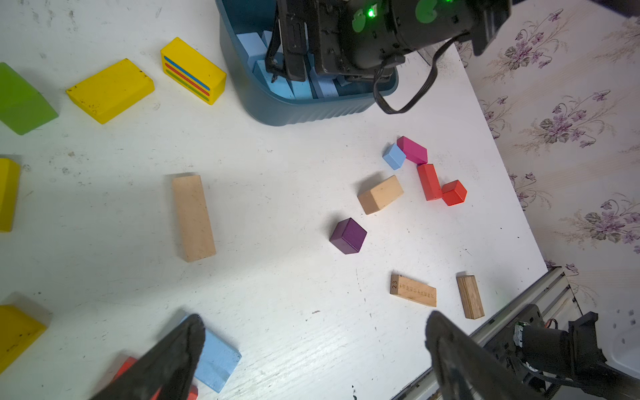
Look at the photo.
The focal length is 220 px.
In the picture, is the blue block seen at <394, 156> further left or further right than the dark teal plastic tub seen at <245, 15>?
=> right
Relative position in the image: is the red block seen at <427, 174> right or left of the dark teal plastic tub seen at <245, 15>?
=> right
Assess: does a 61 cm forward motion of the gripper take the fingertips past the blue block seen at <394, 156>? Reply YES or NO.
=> YES
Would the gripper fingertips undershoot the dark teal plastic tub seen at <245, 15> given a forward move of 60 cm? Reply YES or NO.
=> NO
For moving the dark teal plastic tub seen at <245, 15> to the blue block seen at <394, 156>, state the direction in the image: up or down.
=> down
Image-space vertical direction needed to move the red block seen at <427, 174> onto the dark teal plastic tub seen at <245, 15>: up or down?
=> up
